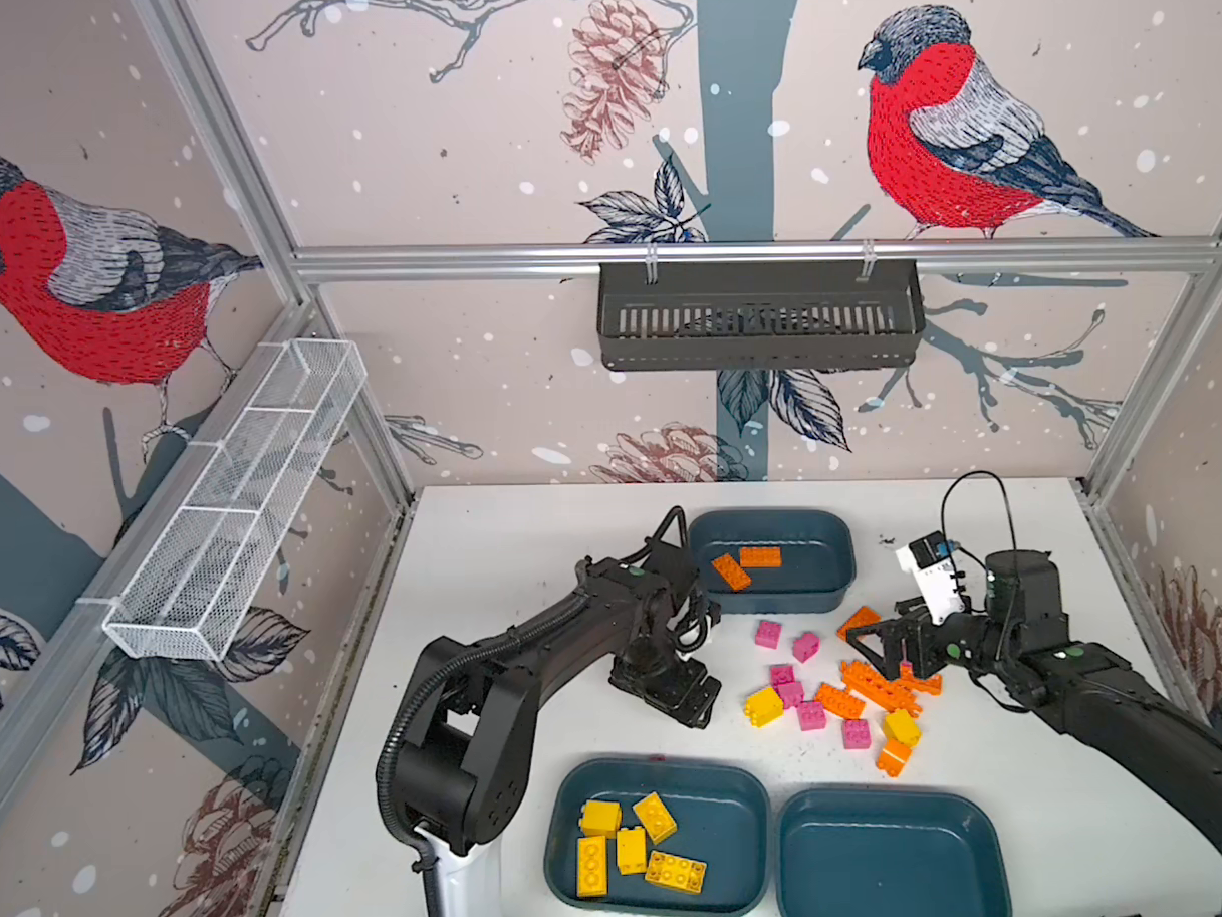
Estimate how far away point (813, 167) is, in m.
0.915
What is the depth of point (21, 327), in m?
0.616
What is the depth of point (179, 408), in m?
0.793
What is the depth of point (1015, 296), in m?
1.042
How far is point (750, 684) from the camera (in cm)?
99.4
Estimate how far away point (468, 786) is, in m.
0.504
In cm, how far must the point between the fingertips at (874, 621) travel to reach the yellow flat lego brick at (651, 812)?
35.1
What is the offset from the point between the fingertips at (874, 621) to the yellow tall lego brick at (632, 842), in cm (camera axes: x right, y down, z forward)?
-28.5, 25.1, -3.0
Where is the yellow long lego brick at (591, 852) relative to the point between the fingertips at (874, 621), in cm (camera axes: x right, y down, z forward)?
-33.3, 26.7, -2.0
